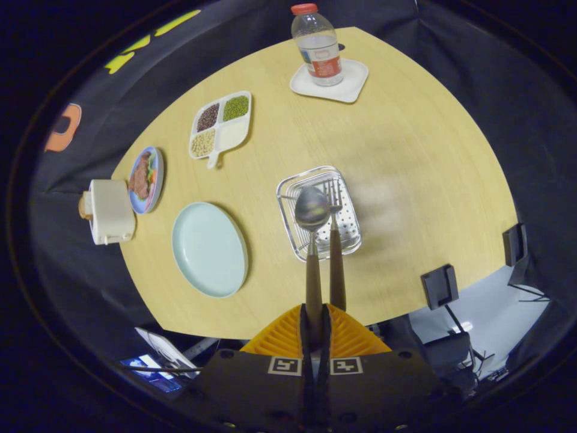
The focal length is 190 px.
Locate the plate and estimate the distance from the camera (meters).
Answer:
(210, 249), 0.364 meters

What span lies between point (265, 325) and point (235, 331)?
3.90 inches

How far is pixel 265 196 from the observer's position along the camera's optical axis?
0.33 metres

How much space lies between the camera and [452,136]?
213 millimetres

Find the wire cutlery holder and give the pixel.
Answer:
[348, 227]

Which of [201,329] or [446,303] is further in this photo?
[201,329]

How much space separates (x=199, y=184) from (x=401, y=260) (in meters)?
0.41

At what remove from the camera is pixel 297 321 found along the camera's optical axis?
107mm

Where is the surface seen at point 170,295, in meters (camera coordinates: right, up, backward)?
(-0.359, -0.255, -0.442)

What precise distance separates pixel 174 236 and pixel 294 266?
0.28 metres

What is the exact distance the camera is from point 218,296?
1.126 ft

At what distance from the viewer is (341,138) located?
28.2cm

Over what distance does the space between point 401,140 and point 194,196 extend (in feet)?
1.36

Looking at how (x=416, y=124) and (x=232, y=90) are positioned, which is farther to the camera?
(x=232, y=90)

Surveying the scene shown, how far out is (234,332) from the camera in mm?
370

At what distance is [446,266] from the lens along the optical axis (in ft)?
0.71

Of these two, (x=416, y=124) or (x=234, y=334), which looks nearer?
(x=416, y=124)

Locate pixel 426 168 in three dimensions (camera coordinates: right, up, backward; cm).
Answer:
(21.0, 9.0, -23.6)

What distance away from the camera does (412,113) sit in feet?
0.78
